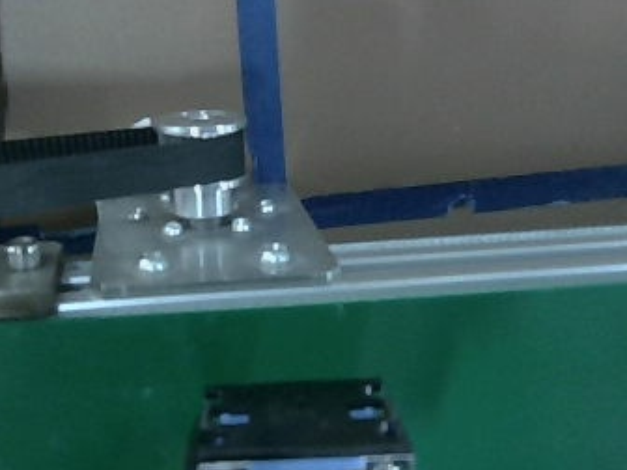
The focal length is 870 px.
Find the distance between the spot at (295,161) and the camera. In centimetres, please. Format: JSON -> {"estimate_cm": 23.3}
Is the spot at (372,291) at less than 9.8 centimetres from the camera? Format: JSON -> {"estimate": false}
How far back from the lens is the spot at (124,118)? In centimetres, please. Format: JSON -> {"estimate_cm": 22.0}
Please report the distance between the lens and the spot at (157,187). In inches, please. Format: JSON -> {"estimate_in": 7.1}
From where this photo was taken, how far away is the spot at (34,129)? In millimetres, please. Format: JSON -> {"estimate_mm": 216}
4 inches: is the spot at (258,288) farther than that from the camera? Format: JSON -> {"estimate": true}
